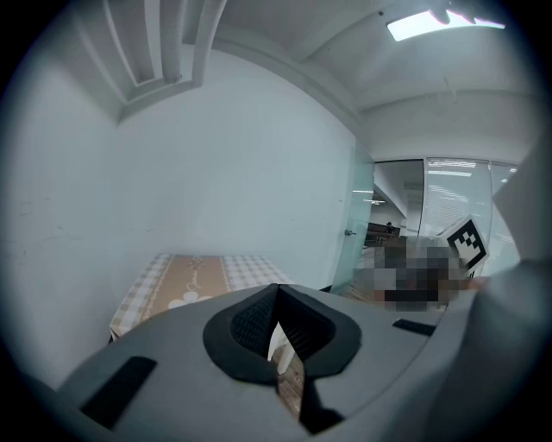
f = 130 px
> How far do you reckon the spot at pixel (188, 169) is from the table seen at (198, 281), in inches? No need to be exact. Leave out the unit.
26
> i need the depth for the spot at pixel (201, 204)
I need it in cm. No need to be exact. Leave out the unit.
79
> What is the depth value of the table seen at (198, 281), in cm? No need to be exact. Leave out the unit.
53
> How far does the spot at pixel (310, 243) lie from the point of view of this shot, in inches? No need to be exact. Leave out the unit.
55
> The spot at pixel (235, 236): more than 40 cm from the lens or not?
Yes.
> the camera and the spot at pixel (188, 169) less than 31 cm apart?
No.
